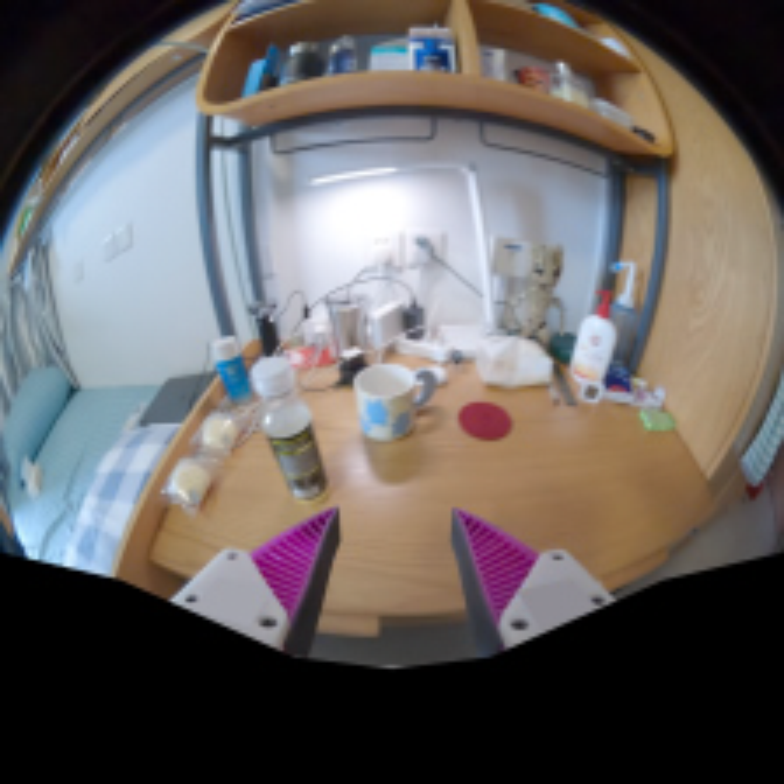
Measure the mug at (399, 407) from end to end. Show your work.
Actual size: about 10.9 cm
Edge pixels: (392, 364), (404, 437)
Size in the image = sqrt((404 - 392)^2 + (437 - 364)^2) = 74 px
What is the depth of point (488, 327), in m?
0.652
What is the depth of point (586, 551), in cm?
27.0
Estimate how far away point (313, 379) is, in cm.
58.8
